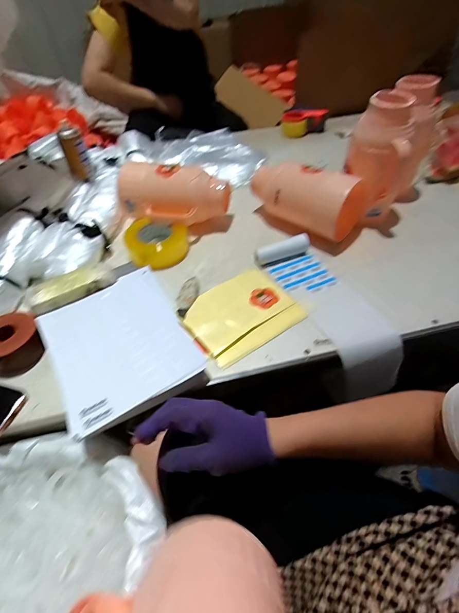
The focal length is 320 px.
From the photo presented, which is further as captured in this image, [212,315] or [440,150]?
[440,150]

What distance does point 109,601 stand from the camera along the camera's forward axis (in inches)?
9.34

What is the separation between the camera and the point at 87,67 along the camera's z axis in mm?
1082

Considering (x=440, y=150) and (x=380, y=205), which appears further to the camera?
(x=440, y=150)

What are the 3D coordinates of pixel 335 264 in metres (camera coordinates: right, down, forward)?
(0.231, -0.093, 0.689)

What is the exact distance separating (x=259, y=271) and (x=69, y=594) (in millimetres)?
578

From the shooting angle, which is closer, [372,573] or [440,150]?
[372,573]

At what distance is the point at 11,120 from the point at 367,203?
5.797 ft

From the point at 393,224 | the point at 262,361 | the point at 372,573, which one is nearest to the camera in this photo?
the point at 372,573

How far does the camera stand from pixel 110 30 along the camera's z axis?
103.4 centimetres

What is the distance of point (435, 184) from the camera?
865mm

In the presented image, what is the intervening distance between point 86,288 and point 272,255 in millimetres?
377

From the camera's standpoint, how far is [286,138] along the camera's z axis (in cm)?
106.7

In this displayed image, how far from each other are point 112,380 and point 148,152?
2.558 ft

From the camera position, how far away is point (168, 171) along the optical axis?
72.7 cm

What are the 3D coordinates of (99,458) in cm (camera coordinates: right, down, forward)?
(-19.2, 22.3, 46.6)

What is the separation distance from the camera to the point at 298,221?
727 millimetres

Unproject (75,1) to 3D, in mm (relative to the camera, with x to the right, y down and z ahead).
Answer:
(-857, -1698, 1764)

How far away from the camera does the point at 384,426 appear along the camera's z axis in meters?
0.364

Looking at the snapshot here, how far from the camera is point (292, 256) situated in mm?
692

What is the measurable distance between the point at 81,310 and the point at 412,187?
0.880 meters

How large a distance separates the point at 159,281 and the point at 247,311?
0.607ft

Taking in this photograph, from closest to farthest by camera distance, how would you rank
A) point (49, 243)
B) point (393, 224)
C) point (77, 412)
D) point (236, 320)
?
point (77, 412), point (236, 320), point (49, 243), point (393, 224)
